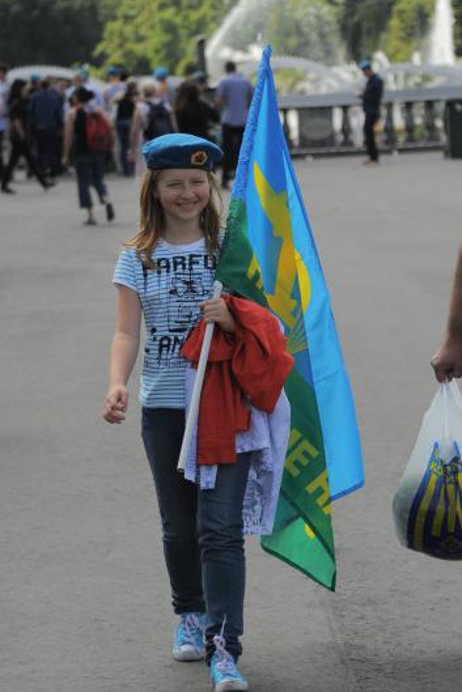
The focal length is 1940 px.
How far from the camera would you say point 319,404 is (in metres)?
5.15

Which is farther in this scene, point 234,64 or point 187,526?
point 234,64

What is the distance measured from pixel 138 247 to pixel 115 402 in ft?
1.35

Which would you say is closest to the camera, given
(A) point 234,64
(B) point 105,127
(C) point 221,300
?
(C) point 221,300

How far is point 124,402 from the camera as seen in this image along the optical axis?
15.9 feet

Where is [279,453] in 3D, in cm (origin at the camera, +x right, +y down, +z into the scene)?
(12, 27, 493)

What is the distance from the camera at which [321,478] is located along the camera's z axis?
5.07 m

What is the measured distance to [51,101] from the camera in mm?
30148

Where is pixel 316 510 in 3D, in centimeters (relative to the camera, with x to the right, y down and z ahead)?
(22, 43, 507)

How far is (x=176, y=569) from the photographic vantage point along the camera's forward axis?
202 inches

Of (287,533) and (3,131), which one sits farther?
(3,131)

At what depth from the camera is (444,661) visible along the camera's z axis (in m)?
5.12

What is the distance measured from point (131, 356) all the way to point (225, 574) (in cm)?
62

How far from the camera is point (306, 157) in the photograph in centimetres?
3686

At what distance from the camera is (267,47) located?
204 inches

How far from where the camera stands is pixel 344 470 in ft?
17.0

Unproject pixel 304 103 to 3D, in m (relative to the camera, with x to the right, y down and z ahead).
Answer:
(1.44, -4.76, 38.15)

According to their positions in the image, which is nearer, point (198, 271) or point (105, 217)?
point (198, 271)

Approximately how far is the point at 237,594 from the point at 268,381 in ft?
1.79

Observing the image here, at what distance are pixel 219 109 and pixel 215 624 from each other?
75.2 feet

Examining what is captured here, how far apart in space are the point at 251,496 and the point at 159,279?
23.9 inches

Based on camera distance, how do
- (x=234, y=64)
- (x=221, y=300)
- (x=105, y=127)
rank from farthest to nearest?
(x=234, y=64)
(x=105, y=127)
(x=221, y=300)

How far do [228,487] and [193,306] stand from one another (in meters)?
0.47
